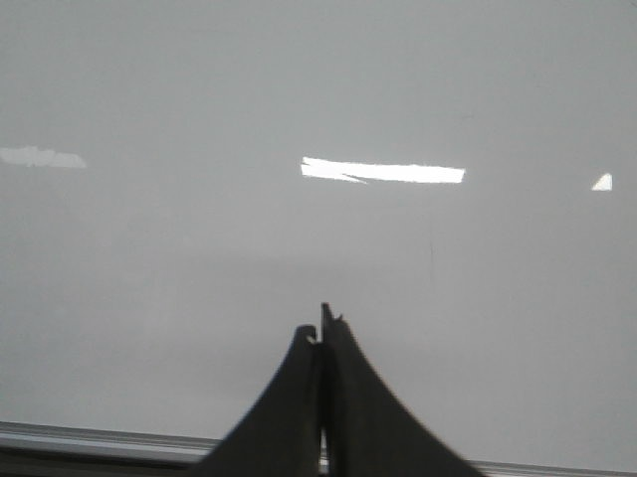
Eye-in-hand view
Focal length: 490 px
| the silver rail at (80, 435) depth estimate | 37.9 centimeters |
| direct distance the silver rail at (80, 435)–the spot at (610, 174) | 43.3 centimeters |
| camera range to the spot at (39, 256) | 37.0 centimeters |
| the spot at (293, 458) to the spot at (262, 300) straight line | 30.0 centimeters |
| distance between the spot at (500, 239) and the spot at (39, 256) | 33.8 centimeters |
